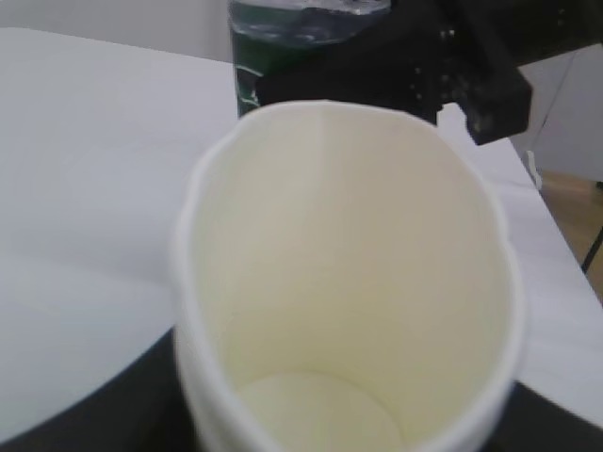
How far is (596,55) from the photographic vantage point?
4.443ft

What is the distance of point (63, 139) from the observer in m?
0.34

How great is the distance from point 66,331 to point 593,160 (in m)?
1.79

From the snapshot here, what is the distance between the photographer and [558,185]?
1690mm

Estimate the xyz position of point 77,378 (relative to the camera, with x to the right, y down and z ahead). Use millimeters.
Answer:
(-89, 66, 185)

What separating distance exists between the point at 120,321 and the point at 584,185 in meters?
1.88

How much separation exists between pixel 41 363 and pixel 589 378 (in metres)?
0.24

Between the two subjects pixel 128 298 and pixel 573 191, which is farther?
pixel 573 191

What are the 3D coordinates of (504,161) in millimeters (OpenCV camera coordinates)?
(180, -44, 414)

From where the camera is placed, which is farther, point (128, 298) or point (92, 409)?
point (128, 298)

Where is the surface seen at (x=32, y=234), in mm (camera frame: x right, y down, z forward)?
(-145, 13, 251)

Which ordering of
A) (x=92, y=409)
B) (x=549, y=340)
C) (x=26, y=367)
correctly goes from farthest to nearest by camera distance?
(x=549, y=340) → (x=26, y=367) → (x=92, y=409)

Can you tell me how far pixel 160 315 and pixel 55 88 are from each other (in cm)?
29.1

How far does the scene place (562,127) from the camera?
1511mm

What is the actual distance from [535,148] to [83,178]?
5.118 ft

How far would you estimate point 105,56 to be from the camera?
1.632 feet

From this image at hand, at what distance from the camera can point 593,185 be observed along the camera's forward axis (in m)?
1.70

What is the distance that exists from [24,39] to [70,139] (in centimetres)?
24.8

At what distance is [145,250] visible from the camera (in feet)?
0.84

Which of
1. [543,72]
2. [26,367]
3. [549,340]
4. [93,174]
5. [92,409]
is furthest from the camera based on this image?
[543,72]

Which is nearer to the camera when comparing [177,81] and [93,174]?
[93,174]

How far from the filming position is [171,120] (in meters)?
0.39

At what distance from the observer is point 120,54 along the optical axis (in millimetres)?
510
